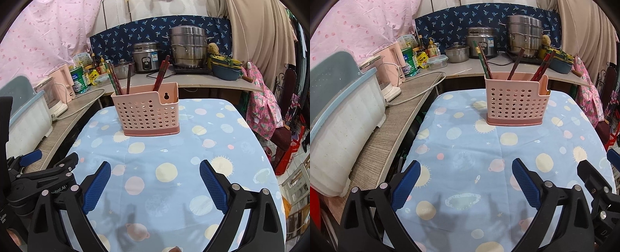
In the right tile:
- Depth reading at the pink perforated utensil holder @ (516,103) in centimeters? Tell me briefly.
- The pink perforated utensil holder @ (516,103) appears at a camera distance of 28.8 cm.
- what depth is the spot at (441,218) at
I need it in centimeters. Tell me briefly.
- In camera coordinates, the spot at (441,218) has a depth of 18.9 cm.
- Determine whether the spot at (434,197) is positioned farther from the camera than the spot at (533,115).
- No
- Can you tell how far the blue planet-print cloth @ (475,147) is from the camera in centimeters? Tell me briefly.
- The z-distance from the camera to the blue planet-print cloth @ (475,147) is 30.8 cm.
- What's the additional depth of the spot at (379,105) compared with the spot at (506,178) in centimeters? Tell me briefly.
- The difference in camera distance, the spot at (379,105) minus the spot at (506,178), is 5.8 cm.
- From the camera, how far is the spot at (446,226) in centimeters? Tell me briefly.
- In camera coordinates, the spot at (446,226) has a depth of 17.4 cm.
